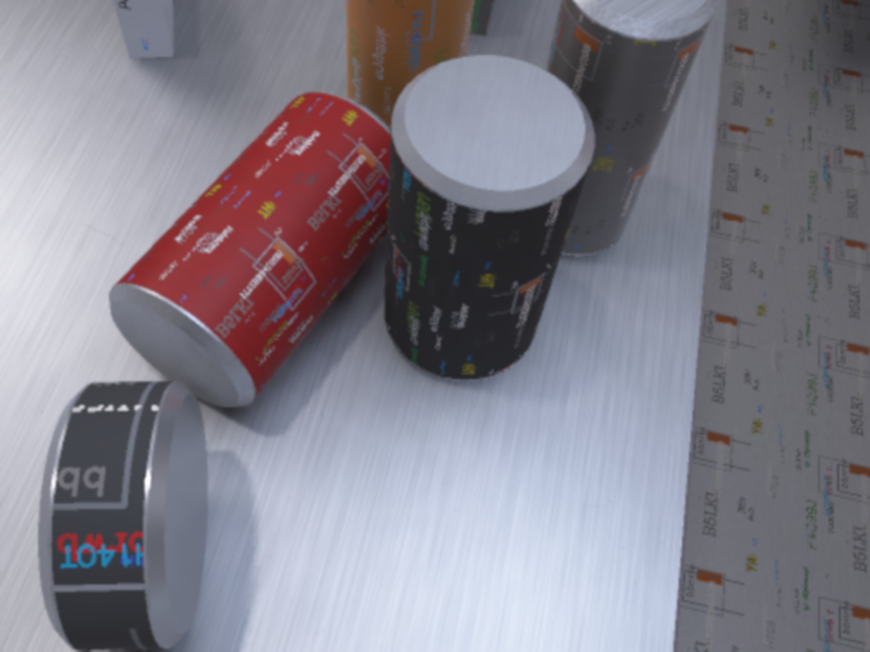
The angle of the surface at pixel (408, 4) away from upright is 0 deg.
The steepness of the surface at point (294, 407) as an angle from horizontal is 0 deg.
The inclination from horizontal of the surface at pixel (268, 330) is 62 deg.
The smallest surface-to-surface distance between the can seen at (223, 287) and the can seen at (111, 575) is 0.5 in.
